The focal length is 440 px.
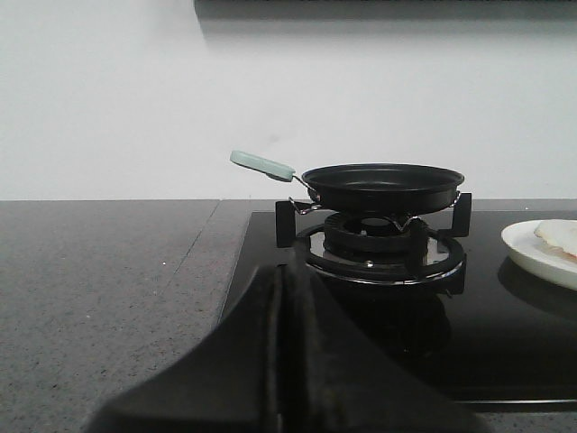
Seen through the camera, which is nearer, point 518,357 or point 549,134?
point 518,357

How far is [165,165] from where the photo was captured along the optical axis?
28.82 inches

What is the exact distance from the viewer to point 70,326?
345mm

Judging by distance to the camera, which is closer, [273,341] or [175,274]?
[273,341]

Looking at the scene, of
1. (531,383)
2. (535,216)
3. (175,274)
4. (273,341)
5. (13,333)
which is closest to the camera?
(273,341)

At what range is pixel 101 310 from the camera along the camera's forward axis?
1.212ft

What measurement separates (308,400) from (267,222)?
0.537 m

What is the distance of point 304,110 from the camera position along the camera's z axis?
710 millimetres

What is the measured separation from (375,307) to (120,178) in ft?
1.727

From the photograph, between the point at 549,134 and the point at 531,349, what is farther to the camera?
the point at 549,134

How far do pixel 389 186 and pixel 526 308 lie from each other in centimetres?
19.9

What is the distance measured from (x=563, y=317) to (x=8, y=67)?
2.579 feet

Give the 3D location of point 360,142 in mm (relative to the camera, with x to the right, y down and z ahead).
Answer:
(116, -88, 725)

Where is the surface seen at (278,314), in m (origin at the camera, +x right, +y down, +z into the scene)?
(-0.003, 0.028, 0.104)

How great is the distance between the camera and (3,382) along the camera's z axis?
0.277 m

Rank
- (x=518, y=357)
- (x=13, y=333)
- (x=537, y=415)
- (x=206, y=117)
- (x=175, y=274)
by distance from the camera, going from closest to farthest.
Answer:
(x=537, y=415) < (x=518, y=357) < (x=13, y=333) < (x=175, y=274) < (x=206, y=117)

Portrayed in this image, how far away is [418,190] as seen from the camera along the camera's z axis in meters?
0.378

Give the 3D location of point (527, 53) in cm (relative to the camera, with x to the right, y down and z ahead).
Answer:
(36.9, -22.1, 69.0)

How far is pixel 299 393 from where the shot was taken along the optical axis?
7.9 centimetres

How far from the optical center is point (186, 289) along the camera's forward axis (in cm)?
40.6

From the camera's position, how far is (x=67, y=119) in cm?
70.9

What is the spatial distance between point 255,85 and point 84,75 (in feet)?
0.870

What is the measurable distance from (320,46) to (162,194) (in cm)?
35.2
